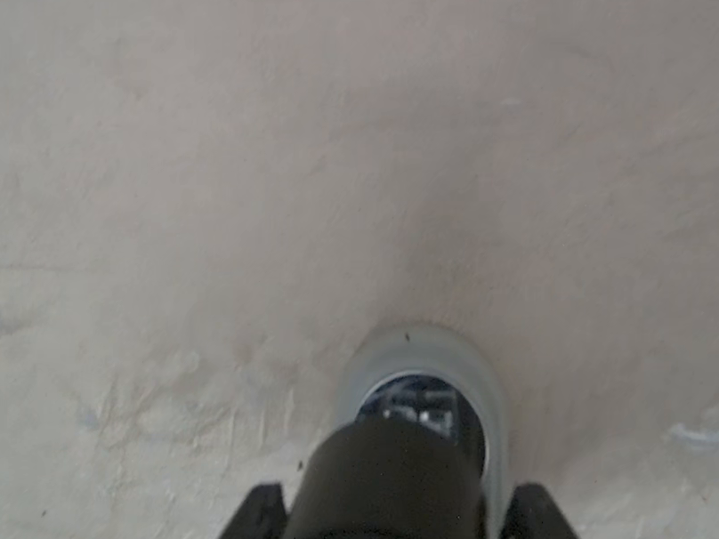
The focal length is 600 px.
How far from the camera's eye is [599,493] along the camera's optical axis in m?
0.130

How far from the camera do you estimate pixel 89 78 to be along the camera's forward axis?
5.86 inches

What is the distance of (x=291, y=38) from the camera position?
0.139 meters

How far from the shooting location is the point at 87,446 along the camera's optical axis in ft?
0.500

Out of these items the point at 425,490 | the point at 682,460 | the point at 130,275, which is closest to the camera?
the point at 425,490

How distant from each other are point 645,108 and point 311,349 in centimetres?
8.9

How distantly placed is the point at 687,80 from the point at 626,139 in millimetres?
18

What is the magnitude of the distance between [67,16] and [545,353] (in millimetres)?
138

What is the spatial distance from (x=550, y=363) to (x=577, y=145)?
4.5cm

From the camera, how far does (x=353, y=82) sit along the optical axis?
0.136 m

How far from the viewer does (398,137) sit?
0.442 ft

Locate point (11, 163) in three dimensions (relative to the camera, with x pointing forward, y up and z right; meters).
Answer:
(0.154, 0.026, -0.086)

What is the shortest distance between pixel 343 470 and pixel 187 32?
0.108m

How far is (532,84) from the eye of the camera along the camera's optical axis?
0.421 feet

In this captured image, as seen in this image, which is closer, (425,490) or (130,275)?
(425,490)

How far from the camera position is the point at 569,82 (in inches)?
4.99

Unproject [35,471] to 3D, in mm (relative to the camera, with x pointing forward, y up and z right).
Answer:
(155, -43, -76)

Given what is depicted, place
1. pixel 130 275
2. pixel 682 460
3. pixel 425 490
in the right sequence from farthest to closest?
pixel 130 275
pixel 682 460
pixel 425 490

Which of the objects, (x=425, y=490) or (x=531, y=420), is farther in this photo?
(x=531, y=420)

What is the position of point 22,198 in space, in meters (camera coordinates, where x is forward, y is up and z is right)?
(0.153, 0.017, -0.083)

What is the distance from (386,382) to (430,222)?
0.034m

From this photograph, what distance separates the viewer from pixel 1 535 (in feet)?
0.517
